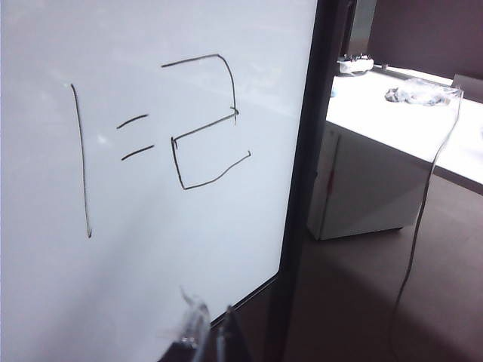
- How far forward must the end effector still travel before its fingertips come level with the whiteboard at <98, 297>?
(a) 164 mm (b) 83 mm
- a
- What's the lateral misalignment of the whiteboard at <98, 297> relative to the jaws?
(a) left: 133 mm (b) right: 133 mm
- a
